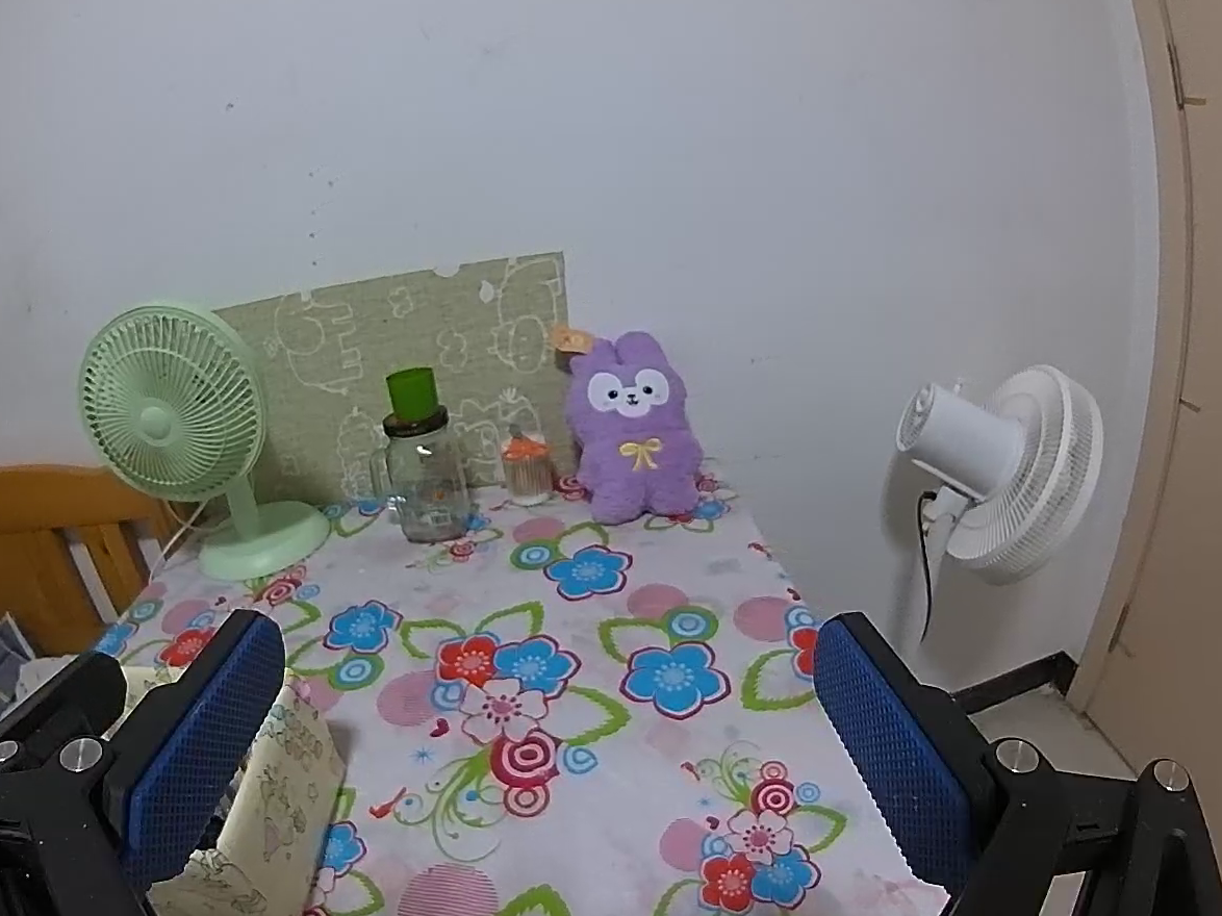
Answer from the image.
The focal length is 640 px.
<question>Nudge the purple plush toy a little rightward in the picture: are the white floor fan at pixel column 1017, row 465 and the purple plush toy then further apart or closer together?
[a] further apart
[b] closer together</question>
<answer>b</answer>
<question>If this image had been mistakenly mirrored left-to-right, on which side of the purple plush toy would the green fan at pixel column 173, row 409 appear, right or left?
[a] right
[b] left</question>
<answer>a</answer>
